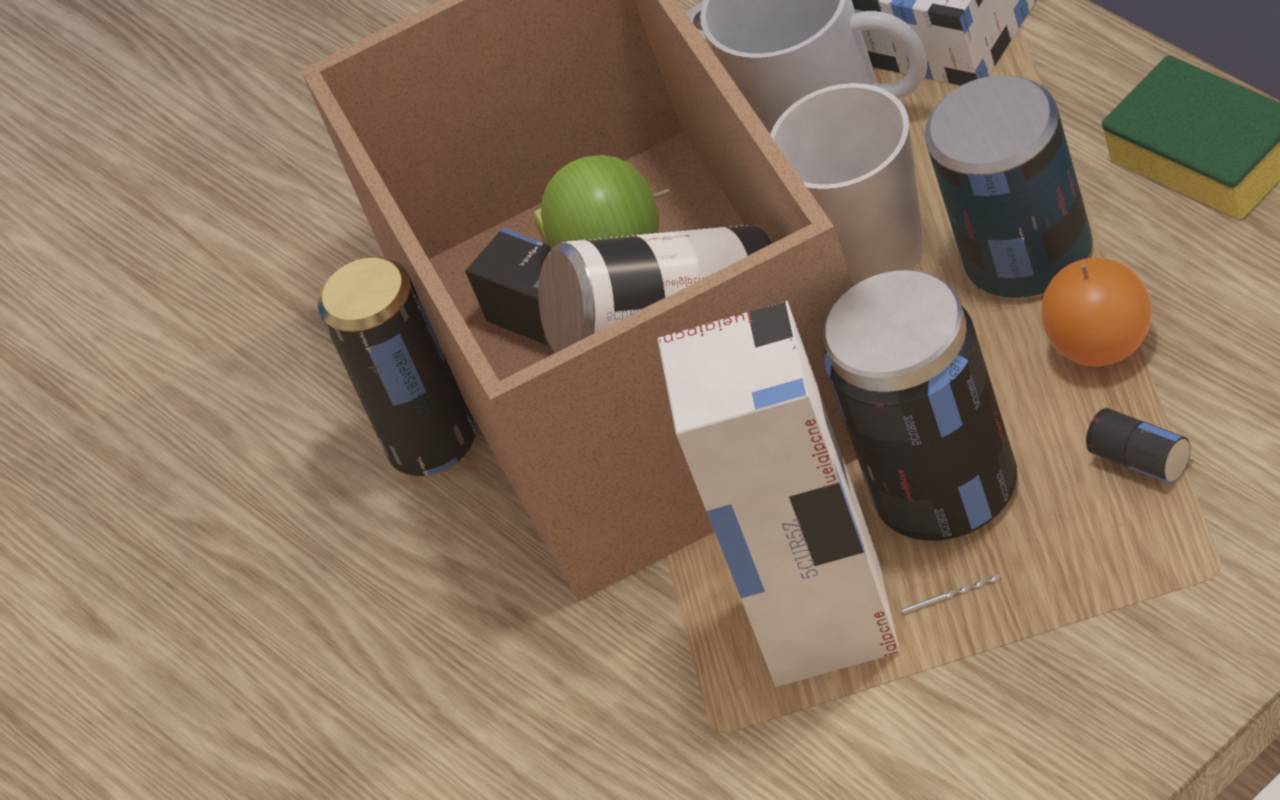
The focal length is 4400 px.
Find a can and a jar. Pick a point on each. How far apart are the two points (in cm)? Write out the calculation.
Can: at (1008, 184), depth ≈ 237.7 cm
Jar: at (919, 405), depth ≈ 226.4 cm
Difference in the image plane ≈ 13.1 cm
Depth difference = 237.7 − 226.4 = 11.3 cm
Straight-line distance = √(difference in the image plane² + depth difference²) = √(13.1² + 11.3²) = 17.3 cm
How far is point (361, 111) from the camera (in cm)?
249.9
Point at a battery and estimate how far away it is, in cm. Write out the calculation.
Location: (1138, 445)
Edges: (1089, 427), (1187, 463)
Span in pixels = √((1187 − 1089)² + (463 − 427)²) = 104 px
Actual span ≈ 5.5 cm
Distance = focal length × actual span / span in pixels = 4400 × 5.5 / 104 = 232.7 cm
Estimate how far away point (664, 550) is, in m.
2.391
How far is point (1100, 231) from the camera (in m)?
2.469
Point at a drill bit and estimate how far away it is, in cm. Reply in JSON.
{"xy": [948, 595], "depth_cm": 232.2}
